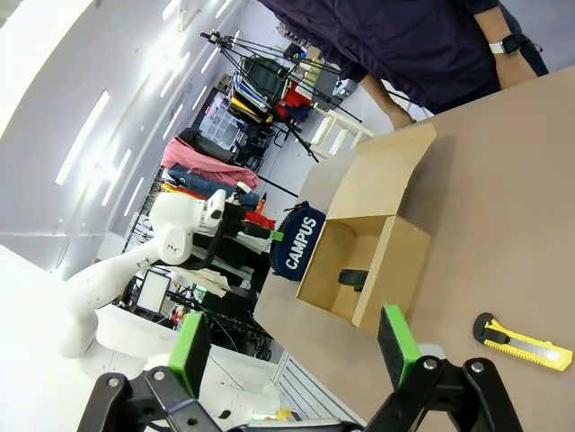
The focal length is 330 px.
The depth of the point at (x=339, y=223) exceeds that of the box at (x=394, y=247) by 21.8 centimetres.
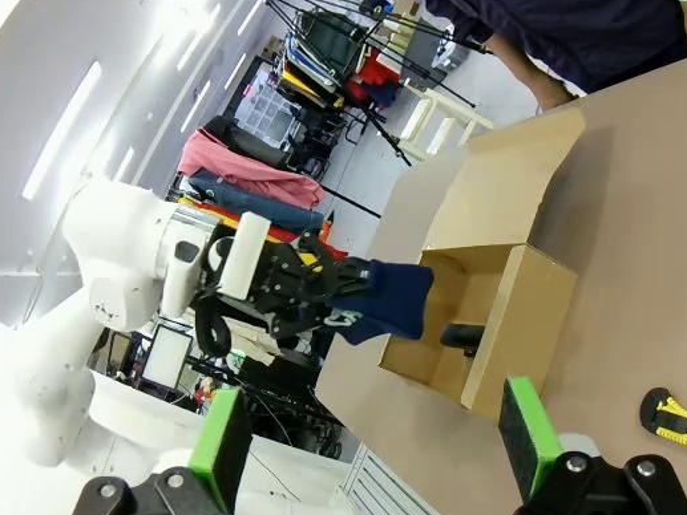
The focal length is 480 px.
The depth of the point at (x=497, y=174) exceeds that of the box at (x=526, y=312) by 14.0 centimetres.
